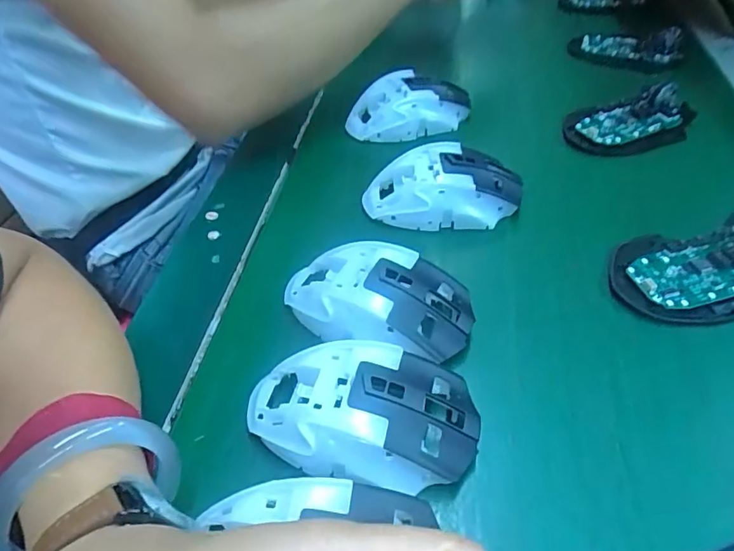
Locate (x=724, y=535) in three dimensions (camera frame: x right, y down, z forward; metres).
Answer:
(0.158, 0.115, 0.225)

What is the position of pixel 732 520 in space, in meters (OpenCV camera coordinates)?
(0.165, 0.111, 0.230)

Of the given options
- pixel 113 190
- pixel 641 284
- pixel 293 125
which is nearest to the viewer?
pixel 641 284

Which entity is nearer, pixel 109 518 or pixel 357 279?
pixel 109 518

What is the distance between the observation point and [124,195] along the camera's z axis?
0.581 meters

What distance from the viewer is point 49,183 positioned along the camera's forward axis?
53.4 cm

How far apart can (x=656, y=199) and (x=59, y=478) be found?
0.416m

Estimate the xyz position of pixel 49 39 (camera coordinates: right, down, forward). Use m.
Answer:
(-0.283, -0.211, 0.455)

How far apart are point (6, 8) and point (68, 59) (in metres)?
0.059

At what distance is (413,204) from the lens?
36.1 cm

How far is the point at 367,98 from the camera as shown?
454 millimetres

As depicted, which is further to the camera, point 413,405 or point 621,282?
point 621,282

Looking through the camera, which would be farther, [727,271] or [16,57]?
[16,57]

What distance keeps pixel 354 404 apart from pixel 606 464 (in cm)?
13.0

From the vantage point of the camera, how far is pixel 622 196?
0.393m

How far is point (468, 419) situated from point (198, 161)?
1.697 ft

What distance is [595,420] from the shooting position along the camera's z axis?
270 millimetres

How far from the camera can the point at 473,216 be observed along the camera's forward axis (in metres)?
0.364

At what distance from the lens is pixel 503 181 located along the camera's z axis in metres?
0.377

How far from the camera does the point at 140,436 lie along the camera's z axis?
0.200 meters

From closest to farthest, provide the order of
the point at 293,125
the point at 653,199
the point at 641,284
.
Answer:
the point at 641,284, the point at 653,199, the point at 293,125

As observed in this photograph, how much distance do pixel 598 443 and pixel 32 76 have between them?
21.58 inches

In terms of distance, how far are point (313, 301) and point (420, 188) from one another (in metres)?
0.121
